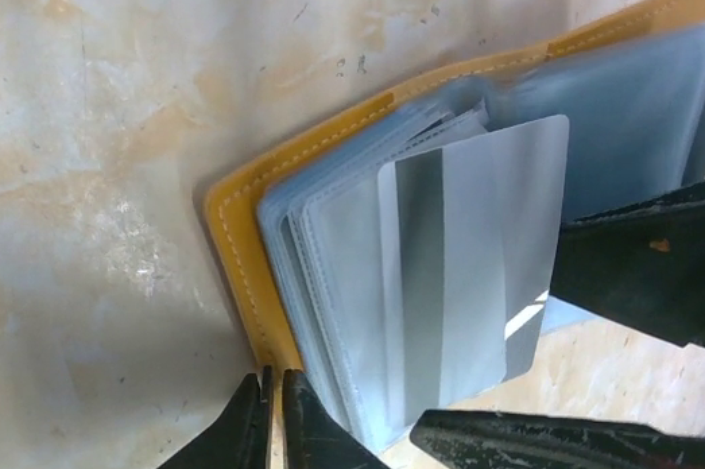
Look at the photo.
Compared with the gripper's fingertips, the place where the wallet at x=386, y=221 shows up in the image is higher.
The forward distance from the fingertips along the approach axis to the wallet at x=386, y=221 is 2.4 centimeters.
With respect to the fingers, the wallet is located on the right.
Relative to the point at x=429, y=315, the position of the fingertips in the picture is lower.
